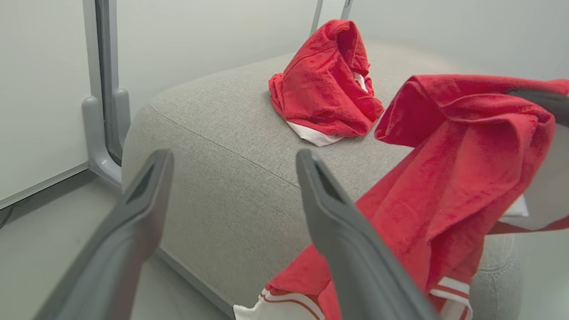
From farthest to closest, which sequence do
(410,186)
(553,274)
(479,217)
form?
1. (553,274)
2. (410,186)
3. (479,217)

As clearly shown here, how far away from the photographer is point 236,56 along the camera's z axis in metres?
1.071

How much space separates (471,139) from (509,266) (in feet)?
0.701

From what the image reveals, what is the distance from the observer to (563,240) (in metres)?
0.930

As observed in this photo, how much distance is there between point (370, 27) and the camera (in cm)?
138.2

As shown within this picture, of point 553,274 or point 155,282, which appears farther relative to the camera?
point 553,274

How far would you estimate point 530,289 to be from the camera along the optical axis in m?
0.750

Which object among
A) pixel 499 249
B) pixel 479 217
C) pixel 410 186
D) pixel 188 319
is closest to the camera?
pixel 479 217

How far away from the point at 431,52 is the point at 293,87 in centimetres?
89.7

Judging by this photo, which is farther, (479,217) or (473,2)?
(473,2)

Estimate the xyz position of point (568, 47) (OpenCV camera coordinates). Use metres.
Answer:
(0.905, -0.361, 1.086)

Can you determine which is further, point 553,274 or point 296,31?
point 296,31

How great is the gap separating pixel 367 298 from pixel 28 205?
86.4cm

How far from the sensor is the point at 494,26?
115.5 centimetres

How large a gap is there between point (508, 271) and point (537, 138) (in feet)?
0.706

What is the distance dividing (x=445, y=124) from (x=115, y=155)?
2.538ft

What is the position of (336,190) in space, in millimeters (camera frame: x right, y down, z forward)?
(13, 8, 86)

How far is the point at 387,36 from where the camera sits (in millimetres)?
1352

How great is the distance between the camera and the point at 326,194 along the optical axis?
8.5 centimetres

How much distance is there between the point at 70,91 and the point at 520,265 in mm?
764

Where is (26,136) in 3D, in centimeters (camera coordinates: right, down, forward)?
(-49.9, -4.4, 56.9)

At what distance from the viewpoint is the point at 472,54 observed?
1225mm

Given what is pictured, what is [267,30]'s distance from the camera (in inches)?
45.82
